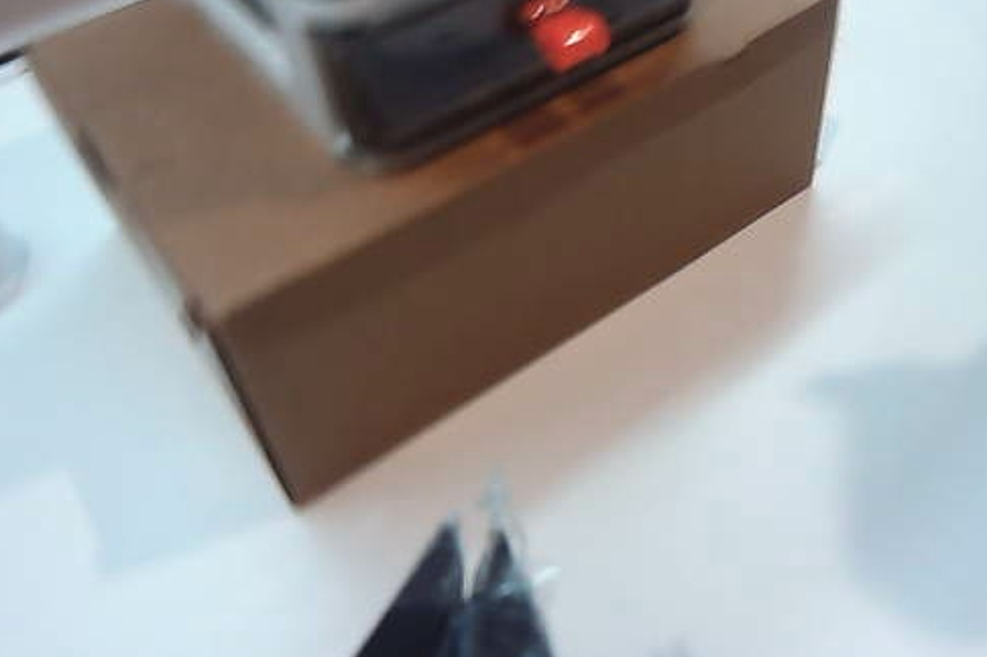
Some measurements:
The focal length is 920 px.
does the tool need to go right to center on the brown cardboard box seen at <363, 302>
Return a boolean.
false

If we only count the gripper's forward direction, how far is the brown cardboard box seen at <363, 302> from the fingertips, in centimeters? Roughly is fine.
14 centimeters

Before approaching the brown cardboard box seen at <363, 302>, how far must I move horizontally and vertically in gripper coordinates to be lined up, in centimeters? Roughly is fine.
left 5 centimeters / down 7 centimeters

